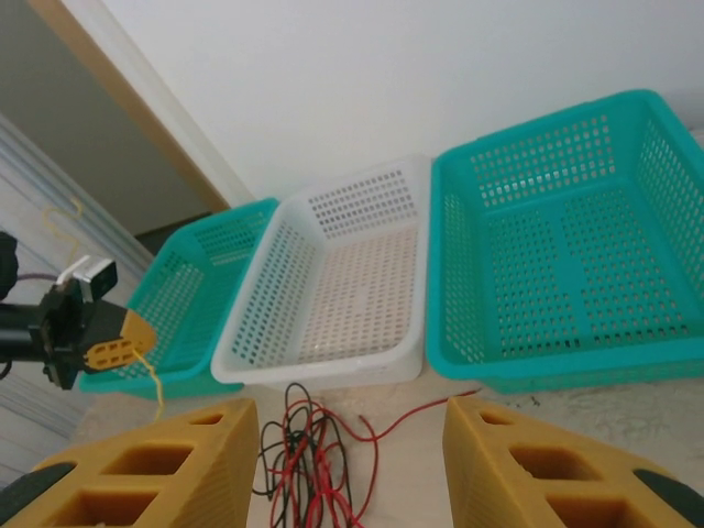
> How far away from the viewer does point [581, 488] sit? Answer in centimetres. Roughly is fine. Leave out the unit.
6
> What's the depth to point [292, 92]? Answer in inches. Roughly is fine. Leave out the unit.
27
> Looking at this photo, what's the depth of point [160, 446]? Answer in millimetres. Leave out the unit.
73
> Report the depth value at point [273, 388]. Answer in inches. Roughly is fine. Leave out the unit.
23
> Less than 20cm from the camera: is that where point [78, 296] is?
no
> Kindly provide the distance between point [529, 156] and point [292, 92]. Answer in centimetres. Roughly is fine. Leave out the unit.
38
